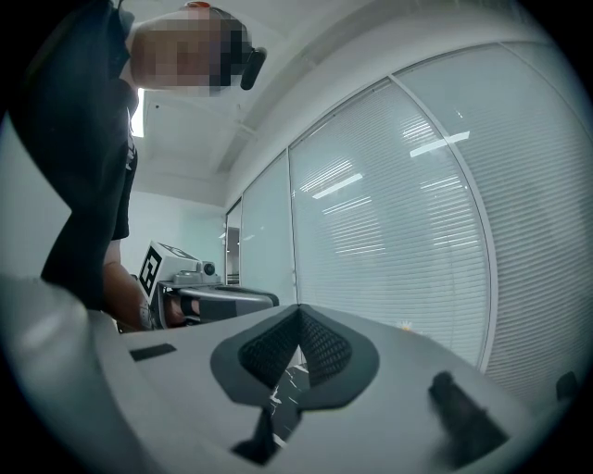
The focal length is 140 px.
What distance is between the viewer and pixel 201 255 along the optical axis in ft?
7.88

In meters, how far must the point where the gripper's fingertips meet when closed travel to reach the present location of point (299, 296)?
0.98

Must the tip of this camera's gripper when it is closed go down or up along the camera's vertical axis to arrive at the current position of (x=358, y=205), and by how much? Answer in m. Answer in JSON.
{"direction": "up", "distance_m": 0.224}

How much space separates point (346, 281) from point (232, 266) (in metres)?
2.24

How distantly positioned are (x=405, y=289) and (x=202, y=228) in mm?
3152

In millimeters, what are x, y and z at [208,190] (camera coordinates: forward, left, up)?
(2722, 1988, 1015)

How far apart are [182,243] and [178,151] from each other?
6.560 feet

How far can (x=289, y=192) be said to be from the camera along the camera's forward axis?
118.9 cm

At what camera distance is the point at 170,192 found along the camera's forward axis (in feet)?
7.38

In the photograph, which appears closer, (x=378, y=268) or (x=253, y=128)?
(x=378, y=268)

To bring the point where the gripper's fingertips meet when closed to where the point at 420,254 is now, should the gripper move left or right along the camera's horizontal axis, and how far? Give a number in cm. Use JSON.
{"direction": "right", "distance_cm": 55.1}

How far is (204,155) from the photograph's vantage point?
8.054 ft

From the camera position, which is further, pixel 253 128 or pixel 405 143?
pixel 253 128

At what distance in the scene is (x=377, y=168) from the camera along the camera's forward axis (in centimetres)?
67.3

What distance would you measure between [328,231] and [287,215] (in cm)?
43.4

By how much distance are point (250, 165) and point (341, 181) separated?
5.627 feet

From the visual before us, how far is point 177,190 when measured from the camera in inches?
92.03

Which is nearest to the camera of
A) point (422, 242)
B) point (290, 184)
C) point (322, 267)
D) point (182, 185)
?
point (422, 242)

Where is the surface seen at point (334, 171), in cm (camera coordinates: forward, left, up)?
(88.6, -25.4, 43.7)

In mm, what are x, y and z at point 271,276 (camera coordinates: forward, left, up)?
(1266, 248, -379)

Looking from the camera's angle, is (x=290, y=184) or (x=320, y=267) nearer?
(x=320, y=267)

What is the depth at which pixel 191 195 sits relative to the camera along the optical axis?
8.175 feet

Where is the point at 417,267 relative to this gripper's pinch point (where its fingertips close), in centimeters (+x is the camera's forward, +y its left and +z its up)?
(39.8, -54.2, -8.7)

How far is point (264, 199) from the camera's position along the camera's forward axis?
1.51m

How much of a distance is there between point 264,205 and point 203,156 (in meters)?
2.43

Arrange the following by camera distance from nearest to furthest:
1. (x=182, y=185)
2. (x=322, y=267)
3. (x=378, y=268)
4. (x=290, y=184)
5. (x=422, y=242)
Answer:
(x=422, y=242) < (x=378, y=268) < (x=322, y=267) < (x=290, y=184) < (x=182, y=185)

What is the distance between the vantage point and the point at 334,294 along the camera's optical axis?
0.80 m
